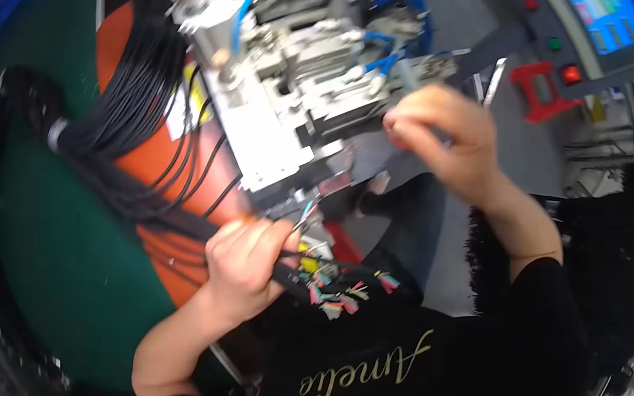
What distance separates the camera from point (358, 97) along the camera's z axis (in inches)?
10.35

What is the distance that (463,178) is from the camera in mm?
180

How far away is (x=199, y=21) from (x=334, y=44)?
0.534 feet

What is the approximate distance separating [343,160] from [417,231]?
28.4 cm

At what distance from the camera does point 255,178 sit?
0.676 feet

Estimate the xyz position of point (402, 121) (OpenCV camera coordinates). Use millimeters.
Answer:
(62, -56, 178)

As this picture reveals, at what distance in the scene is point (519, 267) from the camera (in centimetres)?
26.0

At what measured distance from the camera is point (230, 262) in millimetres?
194

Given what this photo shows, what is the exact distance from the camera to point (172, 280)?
0.27 metres

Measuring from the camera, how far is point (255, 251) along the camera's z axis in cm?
19.7

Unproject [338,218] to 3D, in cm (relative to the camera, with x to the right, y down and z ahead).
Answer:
(8.9, 8.6, 107.8)

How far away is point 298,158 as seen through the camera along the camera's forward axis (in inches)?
8.35

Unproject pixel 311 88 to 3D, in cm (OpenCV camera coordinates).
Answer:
(-0.6, -10.7, 23.9)

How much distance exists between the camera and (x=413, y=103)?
0.17m
